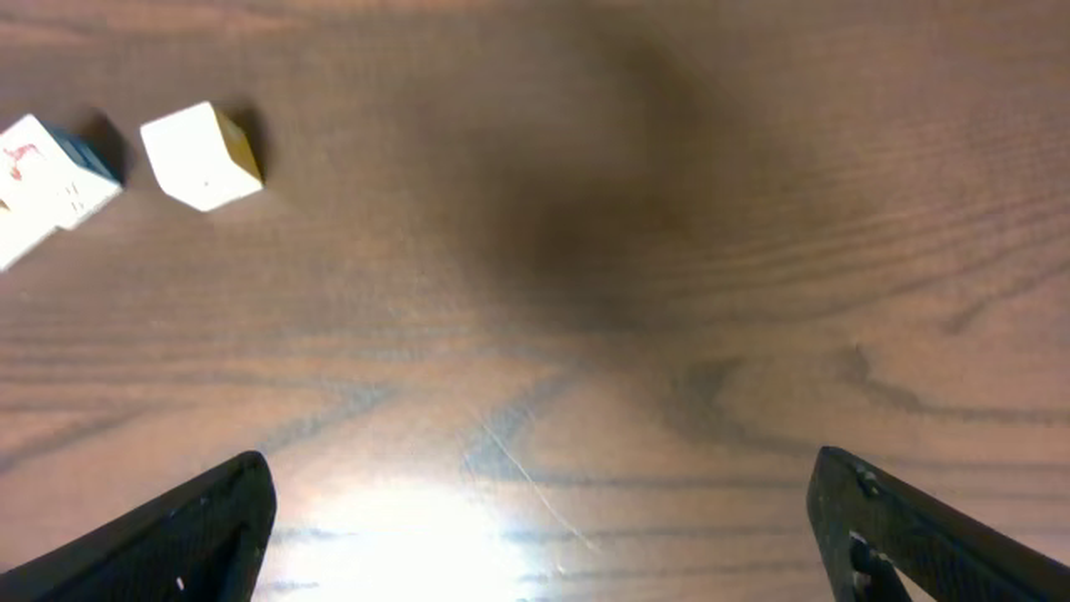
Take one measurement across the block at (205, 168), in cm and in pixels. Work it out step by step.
Actual size ≈ 4.2 cm
Opposite edges: (184, 111), (219, 205)
Size in the image = √((219 − 184)² + (205 − 111)²) = 100 px
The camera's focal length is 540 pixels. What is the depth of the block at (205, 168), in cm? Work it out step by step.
Distance = focal length × actual size ÷ size in the image = 540 × 4.2 ÷ 100 = 22.7 cm
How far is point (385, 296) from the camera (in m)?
0.248
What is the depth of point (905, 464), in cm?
24.4
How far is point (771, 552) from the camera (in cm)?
23.7
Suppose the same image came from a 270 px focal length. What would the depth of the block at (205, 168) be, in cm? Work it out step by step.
Distance = focal length × actual size ÷ size in the image = 270 × 4.2 ÷ 100 = 11.3 cm
